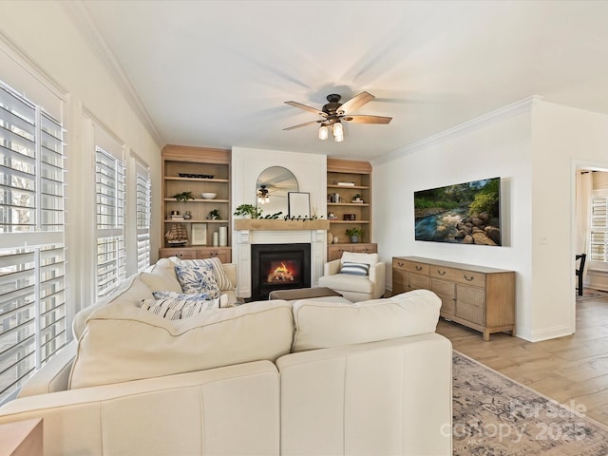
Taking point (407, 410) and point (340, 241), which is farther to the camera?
point (340, 241)

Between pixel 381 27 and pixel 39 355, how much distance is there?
2.64 meters

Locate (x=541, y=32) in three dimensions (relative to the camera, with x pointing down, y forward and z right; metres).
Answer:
(-1.32, 2.04, 1.61)

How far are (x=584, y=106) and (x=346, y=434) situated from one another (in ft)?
14.0

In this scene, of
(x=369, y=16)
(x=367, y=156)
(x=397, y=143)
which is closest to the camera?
(x=369, y=16)

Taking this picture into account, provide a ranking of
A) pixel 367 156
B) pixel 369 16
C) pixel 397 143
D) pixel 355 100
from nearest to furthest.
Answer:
1. pixel 369 16
2. pixel 355 100
3. pixel 397 143
4. pixel 367 156

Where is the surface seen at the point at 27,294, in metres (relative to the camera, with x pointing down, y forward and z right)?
(0.29, 1.28, -1.18)

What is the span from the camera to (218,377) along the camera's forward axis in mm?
1021

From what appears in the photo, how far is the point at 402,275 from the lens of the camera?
15.3 feet

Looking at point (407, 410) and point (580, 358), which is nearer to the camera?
point (407, 410)

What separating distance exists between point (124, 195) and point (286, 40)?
1.96 m

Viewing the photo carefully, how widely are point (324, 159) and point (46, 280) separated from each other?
472 cm

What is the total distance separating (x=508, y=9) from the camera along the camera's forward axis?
1829 mm

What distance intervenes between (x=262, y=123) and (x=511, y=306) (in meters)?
3.64

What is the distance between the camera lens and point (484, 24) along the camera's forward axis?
1960mm

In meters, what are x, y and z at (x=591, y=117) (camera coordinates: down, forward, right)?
(-1.29, 3.52, 3.36)

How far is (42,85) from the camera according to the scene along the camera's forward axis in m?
1.43

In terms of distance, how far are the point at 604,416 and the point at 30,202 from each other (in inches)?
139

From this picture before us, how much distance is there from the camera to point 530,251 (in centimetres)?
325

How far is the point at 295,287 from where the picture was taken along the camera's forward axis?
218 inches

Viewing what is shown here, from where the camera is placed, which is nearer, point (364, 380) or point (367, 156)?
point (364, 380)

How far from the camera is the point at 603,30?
2018 millimetres

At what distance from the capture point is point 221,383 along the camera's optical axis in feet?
3.31
